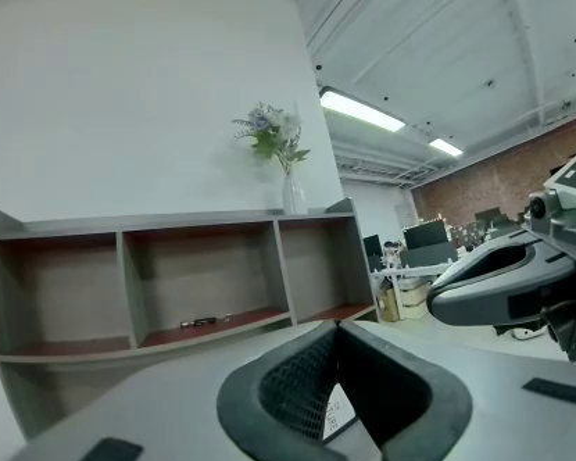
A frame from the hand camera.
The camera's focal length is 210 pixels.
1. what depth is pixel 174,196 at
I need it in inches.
approx. 22.3 inches
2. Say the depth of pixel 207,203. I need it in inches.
approx. 23.7 inches
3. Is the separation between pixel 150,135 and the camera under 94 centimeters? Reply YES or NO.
YES
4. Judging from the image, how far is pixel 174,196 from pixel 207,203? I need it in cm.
approx. 9.4 centimeters
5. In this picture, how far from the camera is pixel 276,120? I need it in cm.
approx. 50.9 centimeters
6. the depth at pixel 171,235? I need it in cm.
approx. 48.5 centimeters
